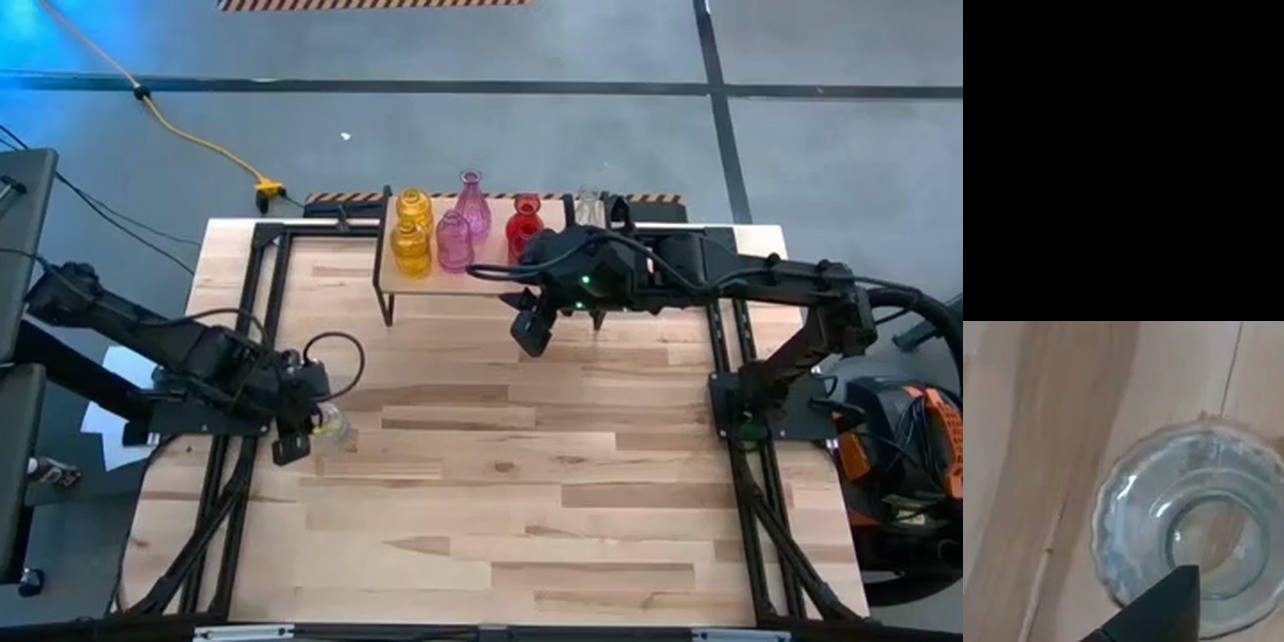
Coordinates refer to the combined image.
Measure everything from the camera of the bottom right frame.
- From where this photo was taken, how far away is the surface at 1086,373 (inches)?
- 8.1in.
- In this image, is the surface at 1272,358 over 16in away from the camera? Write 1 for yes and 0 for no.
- 0
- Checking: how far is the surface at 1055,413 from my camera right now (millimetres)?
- 206mm.
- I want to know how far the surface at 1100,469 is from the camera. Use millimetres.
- 206mm.
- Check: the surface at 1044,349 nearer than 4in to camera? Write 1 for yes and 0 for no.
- 0
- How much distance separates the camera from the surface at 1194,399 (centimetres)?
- 20.4cm.
